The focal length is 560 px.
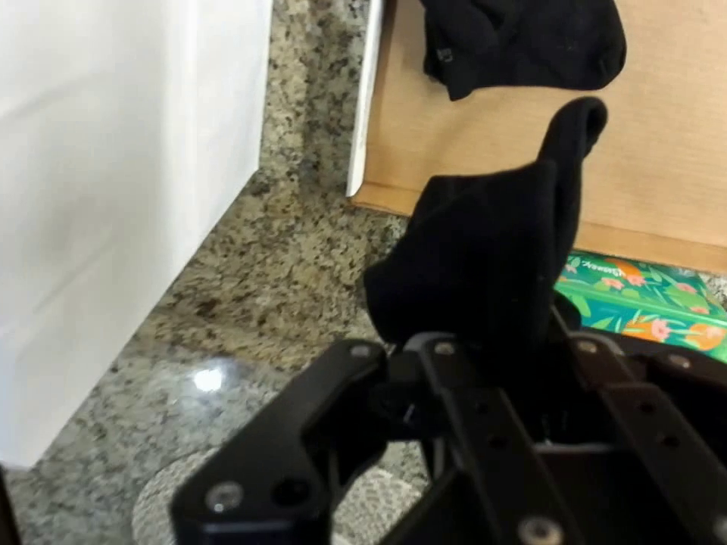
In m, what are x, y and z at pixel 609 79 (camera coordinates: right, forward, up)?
(0.203, 0.443, 0.159)

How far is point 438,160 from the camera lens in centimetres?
50.3

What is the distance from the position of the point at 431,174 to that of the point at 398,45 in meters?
0.115

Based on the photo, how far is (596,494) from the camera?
8.4cm

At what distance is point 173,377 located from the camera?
1.732ft

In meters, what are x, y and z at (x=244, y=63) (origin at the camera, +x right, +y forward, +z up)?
(-0.087, 0.422, 0.155)

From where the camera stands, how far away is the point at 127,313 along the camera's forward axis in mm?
312

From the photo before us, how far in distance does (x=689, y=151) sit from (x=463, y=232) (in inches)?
17.19

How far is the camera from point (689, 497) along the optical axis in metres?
0.072

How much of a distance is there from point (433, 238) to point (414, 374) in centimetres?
3.8

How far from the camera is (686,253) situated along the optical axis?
506 mm

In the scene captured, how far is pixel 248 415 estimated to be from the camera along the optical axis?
545 mm

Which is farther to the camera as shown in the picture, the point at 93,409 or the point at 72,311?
the point at 93,409

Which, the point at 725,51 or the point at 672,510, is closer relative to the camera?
the point at 672,510

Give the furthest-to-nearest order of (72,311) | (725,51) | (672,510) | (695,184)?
1. (695,184)
2. (725,51)
3. (72,311)
4. (672,510)

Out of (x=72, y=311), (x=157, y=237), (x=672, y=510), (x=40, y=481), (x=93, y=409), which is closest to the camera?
(x=672, y=510)

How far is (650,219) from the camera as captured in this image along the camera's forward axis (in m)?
0.509

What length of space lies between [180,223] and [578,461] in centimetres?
31.8

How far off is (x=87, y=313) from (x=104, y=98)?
0.098m

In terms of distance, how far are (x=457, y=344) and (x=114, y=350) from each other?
23.9cm

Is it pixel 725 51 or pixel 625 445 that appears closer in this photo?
pixel 625 445

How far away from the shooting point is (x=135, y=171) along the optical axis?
28.2 cm

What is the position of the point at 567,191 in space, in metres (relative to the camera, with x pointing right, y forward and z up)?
(0.050, 0.133, 0.020)
